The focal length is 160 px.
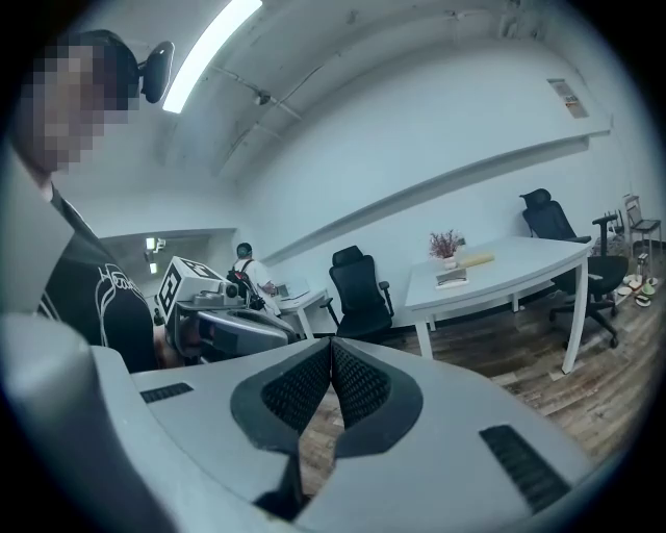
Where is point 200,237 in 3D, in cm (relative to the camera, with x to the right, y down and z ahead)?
(-340.4, -67.0, 331.8)

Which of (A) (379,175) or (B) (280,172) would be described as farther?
(B) (280,172)

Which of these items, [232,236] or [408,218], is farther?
[232,236]

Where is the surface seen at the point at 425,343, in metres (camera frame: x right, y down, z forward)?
(0.473, 0.405, 0.686)

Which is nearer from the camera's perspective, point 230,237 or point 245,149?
point 245,149

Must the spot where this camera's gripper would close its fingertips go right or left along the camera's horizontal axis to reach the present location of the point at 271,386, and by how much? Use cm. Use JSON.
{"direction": "left", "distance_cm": 1.7}

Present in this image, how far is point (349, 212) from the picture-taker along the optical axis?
1674 millimetres

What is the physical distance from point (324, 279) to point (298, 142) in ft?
6.370

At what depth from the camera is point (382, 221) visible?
1652 millimetres

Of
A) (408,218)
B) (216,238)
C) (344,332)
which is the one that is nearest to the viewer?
(344,332)

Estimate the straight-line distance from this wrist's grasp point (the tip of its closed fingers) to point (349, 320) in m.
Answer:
1.587

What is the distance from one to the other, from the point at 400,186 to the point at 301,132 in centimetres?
154.9

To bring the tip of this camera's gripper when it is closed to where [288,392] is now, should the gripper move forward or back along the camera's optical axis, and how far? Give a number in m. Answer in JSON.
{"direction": "back", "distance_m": 0.048}

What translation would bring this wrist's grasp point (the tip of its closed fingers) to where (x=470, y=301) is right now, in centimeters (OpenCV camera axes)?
(61.3, 11.2, 44.2)

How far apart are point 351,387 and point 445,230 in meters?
1.750

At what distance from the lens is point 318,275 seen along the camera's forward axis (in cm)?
217.4

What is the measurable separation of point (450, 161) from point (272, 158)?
2.322 meters

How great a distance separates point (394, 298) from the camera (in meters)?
1.726

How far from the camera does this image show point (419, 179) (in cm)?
127.3

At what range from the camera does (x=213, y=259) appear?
10.956ft

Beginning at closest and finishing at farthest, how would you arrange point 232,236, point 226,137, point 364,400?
1. point 364,400
2. point 226,137
3. point 232,236

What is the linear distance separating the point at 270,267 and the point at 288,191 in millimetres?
1330

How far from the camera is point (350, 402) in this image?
0.239 ft

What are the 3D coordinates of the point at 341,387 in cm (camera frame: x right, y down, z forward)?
(0.6, 7.8, 8.3)

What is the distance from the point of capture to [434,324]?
1504 millimetres

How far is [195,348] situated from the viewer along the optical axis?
0.138m

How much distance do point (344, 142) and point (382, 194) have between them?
2.566ft
